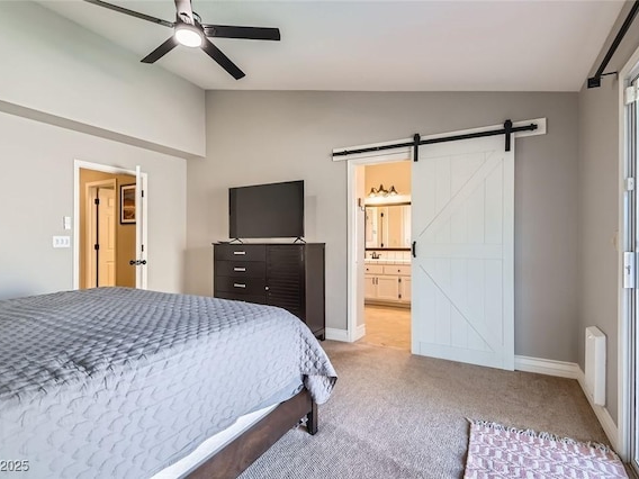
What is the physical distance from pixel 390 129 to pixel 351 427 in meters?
2.83

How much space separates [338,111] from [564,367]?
332 centimetres

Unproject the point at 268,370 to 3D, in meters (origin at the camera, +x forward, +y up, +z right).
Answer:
(1.62, -0.63, -0.24)

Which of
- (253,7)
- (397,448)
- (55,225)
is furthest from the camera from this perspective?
(55,225)

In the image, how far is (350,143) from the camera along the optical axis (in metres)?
3.82

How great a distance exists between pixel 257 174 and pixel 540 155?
10.3ft

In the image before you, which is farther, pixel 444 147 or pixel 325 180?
pixel 325 180

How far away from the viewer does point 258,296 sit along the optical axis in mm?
3966

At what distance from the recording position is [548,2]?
182 cm

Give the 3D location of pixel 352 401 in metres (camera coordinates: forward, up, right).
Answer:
(2.39, -1.15, 0.24)

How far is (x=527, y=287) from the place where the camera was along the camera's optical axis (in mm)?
2968

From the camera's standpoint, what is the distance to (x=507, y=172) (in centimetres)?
298

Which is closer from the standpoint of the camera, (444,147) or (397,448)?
(397,448)

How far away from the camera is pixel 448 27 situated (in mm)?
2187

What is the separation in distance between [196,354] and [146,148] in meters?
3.87

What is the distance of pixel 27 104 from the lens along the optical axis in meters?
2.97

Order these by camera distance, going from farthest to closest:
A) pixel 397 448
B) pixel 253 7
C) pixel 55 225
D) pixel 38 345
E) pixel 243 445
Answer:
1. pixel 55 225
2. pixel 253 7
3. pixel 397 448
4. pixel 243 445
5. pixel 38 345

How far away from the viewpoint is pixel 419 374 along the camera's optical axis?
2.88 meters

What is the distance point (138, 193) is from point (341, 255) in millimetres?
2490

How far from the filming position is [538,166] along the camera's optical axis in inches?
115

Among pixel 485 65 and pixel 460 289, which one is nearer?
pixel 485 65

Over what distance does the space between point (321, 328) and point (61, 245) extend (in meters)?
2.87

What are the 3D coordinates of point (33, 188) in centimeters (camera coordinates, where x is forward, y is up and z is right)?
(329, 49, -274)
